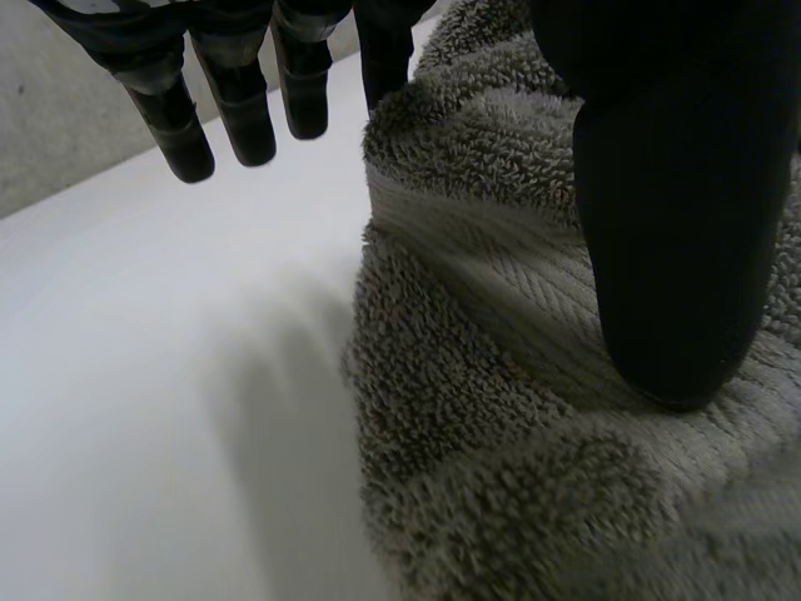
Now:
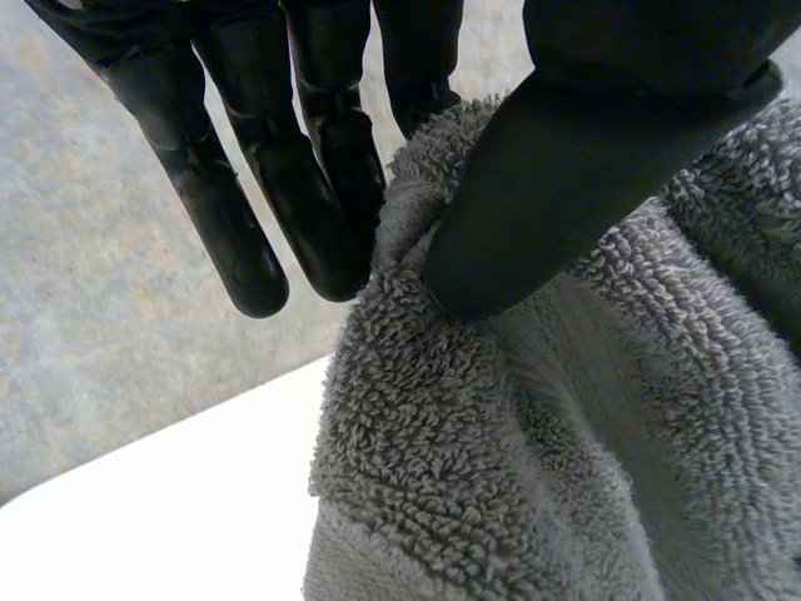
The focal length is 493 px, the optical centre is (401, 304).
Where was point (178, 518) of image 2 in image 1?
out of view
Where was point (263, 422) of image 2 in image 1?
[73, 225]
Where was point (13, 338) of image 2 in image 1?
out of view
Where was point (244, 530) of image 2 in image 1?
[58, 329]
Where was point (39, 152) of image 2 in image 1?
out of view
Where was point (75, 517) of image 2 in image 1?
out of view
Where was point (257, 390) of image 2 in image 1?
[62, 193]
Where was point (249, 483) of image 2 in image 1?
[60, 285]
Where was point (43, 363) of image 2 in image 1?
out of view
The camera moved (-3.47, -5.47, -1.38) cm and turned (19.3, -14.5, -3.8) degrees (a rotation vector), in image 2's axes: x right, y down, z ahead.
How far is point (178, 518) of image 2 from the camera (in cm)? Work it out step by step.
Match in image 1: out of view, so can't triangulate
Depth ~ 43.8 cm
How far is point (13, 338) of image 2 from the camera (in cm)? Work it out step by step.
Match in image 1: out of view, so can't triangulate
Depth ~ 54.5 cm
